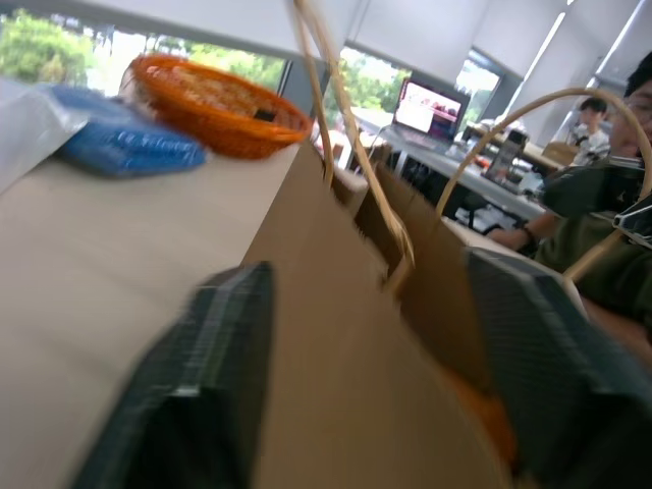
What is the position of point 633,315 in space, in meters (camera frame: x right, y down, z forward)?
(0.664, 0.150, 0.868)

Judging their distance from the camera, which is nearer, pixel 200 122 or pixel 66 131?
pixel 66 131

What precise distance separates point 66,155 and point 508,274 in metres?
0.470

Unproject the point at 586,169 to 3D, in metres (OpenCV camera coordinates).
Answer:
(0.153, -0.045, 0.237)

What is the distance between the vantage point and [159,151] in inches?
17.15

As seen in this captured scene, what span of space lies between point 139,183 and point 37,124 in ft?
0.337

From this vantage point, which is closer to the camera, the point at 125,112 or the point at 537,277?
the point at 537,277

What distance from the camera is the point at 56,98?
39.3 centimetres

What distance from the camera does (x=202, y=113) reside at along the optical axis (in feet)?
1.625

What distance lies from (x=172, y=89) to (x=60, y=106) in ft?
0.498

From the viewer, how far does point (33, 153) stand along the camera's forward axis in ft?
1.170

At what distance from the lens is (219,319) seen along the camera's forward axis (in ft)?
0.215

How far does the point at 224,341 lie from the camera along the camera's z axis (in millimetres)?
61

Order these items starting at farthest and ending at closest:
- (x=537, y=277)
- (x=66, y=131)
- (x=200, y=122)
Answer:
1. (x=200, y=122)
2. (x=66, y=131)
3. (x=537, y=277)

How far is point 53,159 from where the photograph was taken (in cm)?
40.3

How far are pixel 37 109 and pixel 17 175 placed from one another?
0.059 m

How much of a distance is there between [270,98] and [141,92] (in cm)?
23.7

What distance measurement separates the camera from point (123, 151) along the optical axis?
39.7 cm

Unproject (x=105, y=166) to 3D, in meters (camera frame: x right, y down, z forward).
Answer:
(-0.217, -0.079, 0.395)

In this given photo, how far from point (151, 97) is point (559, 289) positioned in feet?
1.821

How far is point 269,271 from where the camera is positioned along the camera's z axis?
0.090 metres

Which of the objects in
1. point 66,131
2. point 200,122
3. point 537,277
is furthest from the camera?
point 200,122
